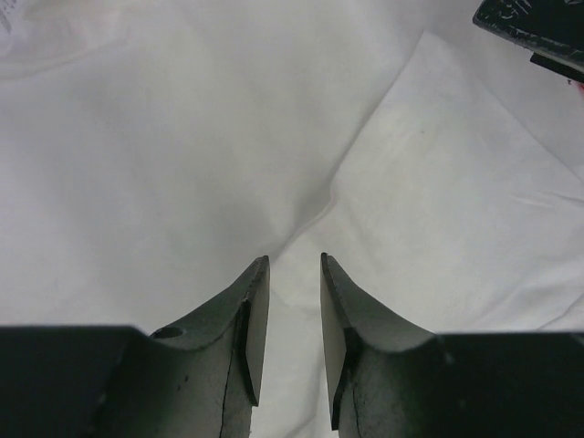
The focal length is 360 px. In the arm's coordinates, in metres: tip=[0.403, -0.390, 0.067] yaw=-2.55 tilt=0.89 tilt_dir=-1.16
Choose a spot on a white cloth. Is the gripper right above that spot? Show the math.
White cloth: pixel (185, 140)
Going straight down, the gripper lands at: (274, 253)
Offset right in the picture ≈ -0.046 m
Offset up in the picture ≈ 0.059 m
Picture right, in the arm's axes = (cos(yaw), sin(yaw)) = (cos(-2.55), sin(-2.55)) = (-0.830, -0.558)
Picture up, in the arm's axes = (-sin(yaw), cos(yaw)) = (0.558, -0.830)
Move = offset right · picture right + offset up · picture up = -0.046 · (-0.830, -0.558) + 0.059 · (0.558, -0.830) = (0.071, -0.023) m
Target = tip + move = (0.403, -0.390) + (0.071, -0.023) = (0.474, -0.413) m
Distance to move = √(0.071² + (-0.023)²) = 0.075 m
Lined up (within 0.02 m)? 0.075 ≥ 0.02, so no
